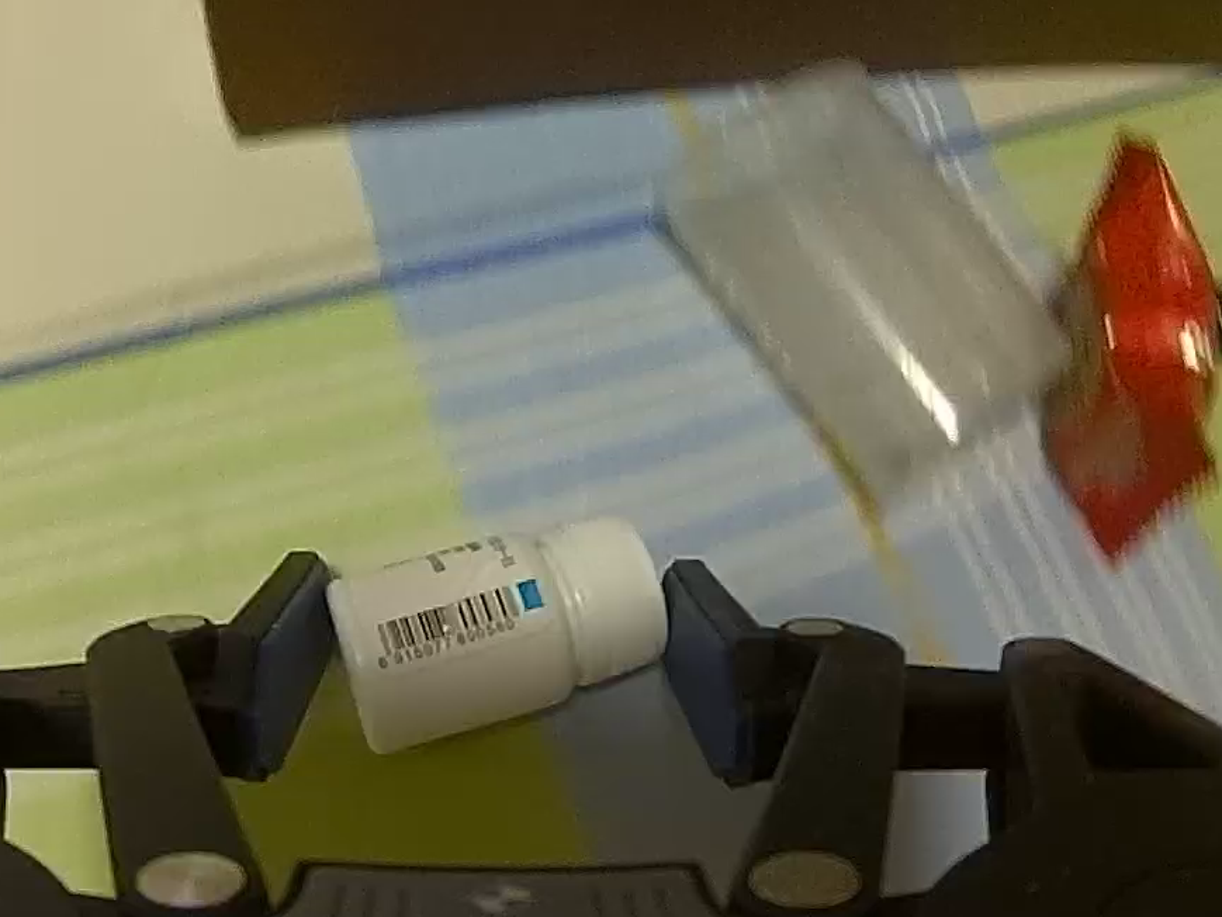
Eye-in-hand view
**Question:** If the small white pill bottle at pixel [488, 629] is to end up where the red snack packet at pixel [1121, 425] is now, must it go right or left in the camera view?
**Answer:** Right.

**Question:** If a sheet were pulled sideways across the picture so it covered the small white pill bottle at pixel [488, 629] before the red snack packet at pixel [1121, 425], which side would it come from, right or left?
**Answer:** Left.

